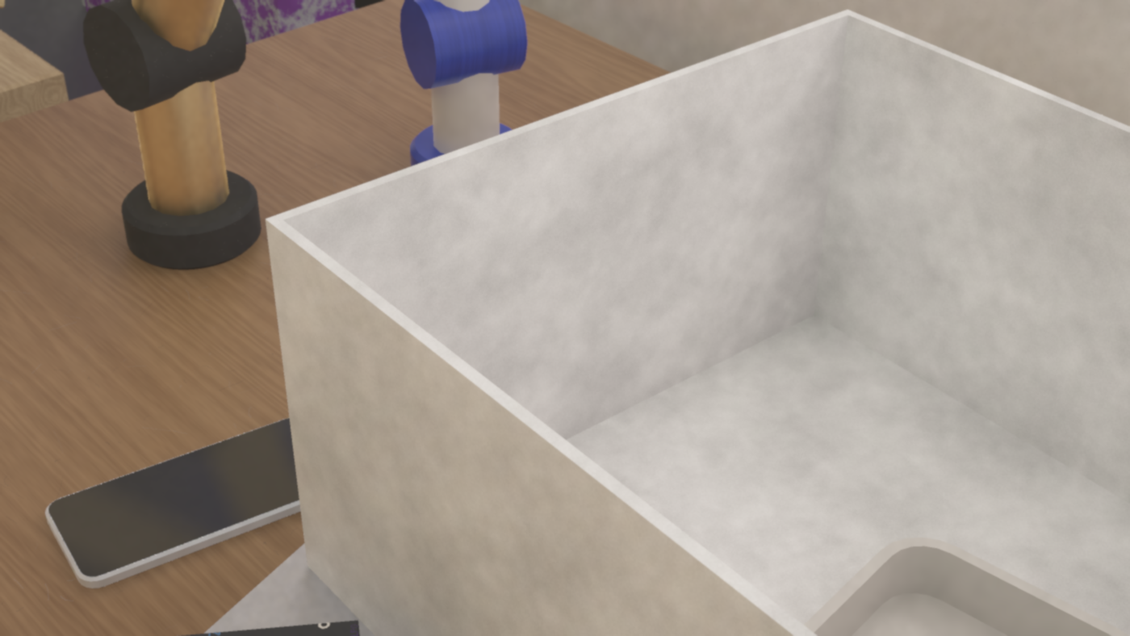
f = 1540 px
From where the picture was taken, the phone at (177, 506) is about 87.5 cm away.
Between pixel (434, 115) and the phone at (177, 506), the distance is 40.5 cm.
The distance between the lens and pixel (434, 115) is 116.2 cm.
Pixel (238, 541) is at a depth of 86.4 cm.
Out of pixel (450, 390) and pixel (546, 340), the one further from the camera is pixel (546, 340).
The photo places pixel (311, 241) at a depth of 73.8 cm.
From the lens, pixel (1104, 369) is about 86.7 cm away.
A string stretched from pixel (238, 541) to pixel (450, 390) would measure 28.3 cm.
